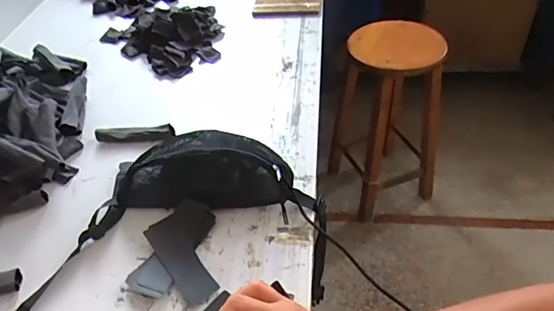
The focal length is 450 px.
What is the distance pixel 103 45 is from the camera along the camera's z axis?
1.143m

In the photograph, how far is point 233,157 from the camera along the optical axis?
0.713 metres

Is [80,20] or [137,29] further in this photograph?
[80,20]

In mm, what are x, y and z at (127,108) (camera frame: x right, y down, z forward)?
(-337, -107, 1001)

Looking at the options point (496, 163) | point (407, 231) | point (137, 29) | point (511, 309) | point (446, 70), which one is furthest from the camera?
point (446, 70)

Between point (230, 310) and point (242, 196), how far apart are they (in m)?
0.386

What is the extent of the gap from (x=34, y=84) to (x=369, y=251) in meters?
1.132

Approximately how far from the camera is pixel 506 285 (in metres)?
1.613

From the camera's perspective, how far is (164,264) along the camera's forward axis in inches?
25.66

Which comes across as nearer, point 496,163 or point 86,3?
point 86,3

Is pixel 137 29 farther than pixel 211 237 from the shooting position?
Yes

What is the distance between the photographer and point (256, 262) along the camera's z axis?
2.159ft

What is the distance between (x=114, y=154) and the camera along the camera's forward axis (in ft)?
2.741

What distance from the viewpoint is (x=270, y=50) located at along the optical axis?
3.564ft

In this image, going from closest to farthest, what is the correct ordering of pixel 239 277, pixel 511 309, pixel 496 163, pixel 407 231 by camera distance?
1. pixel 511 309
2. pixel 239 277
3. pixel 407 231
4. pixel 496 163

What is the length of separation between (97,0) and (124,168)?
0.751m

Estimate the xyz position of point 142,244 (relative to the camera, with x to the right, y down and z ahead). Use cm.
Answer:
(-20.5, 13.4, 67.7)

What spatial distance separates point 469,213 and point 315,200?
1192 millimetres

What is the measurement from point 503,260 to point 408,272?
36.9 centimetres

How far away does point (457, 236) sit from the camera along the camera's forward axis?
1.637 meters

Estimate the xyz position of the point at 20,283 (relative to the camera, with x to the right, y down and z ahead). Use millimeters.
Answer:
(-373, 186, 641)

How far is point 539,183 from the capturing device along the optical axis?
1730mm

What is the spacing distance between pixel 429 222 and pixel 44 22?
4.612 ft
